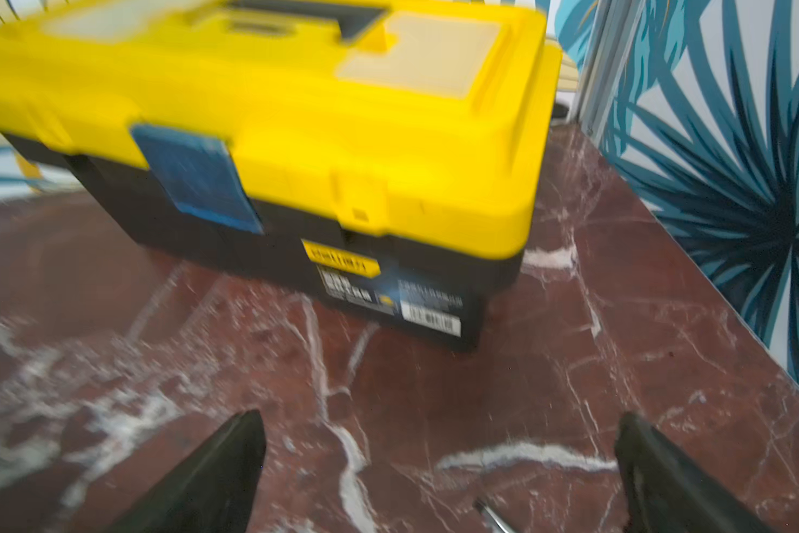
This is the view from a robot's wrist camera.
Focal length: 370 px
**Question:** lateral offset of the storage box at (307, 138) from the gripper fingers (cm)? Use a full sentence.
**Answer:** The left/right gap between the gripper fingers and the storage box at (307, 138) measures 6.0 centimetres to the left.

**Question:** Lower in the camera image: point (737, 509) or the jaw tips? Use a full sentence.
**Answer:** Point (737, 509) is lower in the camera image.

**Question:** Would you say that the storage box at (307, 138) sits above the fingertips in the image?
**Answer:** Yes.

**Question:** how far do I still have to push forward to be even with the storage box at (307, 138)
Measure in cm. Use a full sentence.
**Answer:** Counting only the direction the gripper points, the storage box at (307, 138) is ahead of the jaw tips by 10.6 centimetres.

